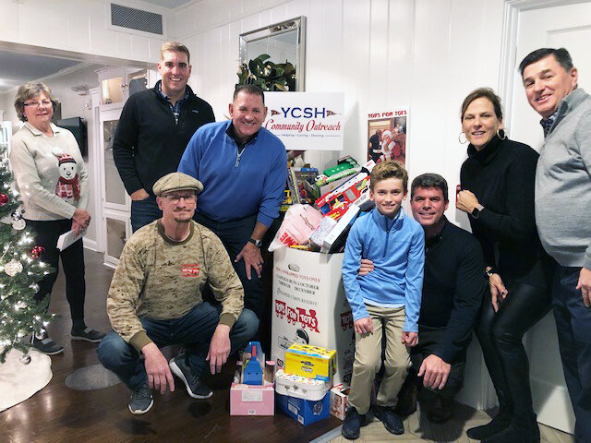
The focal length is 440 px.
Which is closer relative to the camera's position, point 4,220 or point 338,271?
point 338,271

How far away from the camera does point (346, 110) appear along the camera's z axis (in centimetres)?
286

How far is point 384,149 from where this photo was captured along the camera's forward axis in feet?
8.57

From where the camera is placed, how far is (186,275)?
2074 millimetres

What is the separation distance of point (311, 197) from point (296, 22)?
131 centimetres

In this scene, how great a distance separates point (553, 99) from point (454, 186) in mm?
742

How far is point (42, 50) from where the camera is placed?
3.56m

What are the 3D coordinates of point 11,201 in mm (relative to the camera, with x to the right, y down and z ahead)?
(-1532, -107, 2389)

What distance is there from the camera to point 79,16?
368 centimetres

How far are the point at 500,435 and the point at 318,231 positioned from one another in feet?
3.87

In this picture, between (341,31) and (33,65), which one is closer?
(341,31)

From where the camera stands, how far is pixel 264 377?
2205 mm

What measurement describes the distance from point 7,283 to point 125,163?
87 cm

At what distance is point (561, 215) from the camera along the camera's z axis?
1543 mm

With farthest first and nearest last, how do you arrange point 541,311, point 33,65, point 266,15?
1. point 33,65
2. point 266,15
3. point 541,311

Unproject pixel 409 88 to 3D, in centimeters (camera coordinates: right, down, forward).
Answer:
(64, -75, 249)

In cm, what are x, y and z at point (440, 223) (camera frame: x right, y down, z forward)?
(67, 1, 205)

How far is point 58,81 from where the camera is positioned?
22.8 ft

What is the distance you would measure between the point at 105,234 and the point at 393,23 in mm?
4370

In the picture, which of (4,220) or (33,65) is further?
(33,65)

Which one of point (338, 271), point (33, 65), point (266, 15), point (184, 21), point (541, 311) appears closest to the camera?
point (541, 311)

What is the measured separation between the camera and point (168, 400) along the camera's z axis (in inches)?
87.7

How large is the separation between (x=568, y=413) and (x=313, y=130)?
1.94 meters
